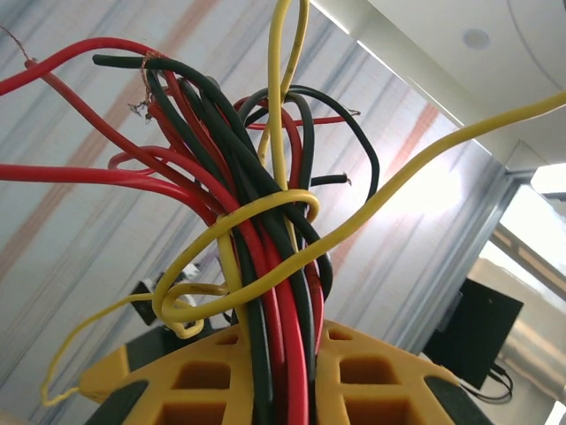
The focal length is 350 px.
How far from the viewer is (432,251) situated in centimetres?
80.5

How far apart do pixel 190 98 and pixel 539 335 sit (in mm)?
1988

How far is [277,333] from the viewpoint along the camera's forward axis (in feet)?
0.209

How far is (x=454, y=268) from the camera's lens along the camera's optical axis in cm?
81.8

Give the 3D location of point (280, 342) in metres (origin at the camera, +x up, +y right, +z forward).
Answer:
(-0.024, 0.000, 0.063)

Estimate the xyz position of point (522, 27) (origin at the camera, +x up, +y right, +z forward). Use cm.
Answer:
(33.4, 44.3, 62.3)

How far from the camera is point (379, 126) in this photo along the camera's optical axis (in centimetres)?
77.1

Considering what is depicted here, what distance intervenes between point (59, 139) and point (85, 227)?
0.545 feet

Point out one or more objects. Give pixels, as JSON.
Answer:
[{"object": "cables", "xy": [265, 266]}, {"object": "yellow cable", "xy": [265, 208]}]

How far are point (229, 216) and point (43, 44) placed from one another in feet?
2.443

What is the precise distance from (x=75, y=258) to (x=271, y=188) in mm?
679

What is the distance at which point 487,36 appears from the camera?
678 millimetres

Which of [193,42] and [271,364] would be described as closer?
[271,364]

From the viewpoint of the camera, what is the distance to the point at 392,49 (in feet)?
2.777

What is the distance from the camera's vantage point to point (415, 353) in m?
0.799

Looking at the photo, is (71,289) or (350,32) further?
(350,32)

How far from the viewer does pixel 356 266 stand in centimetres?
76.0

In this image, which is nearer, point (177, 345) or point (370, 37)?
point (177, 345)
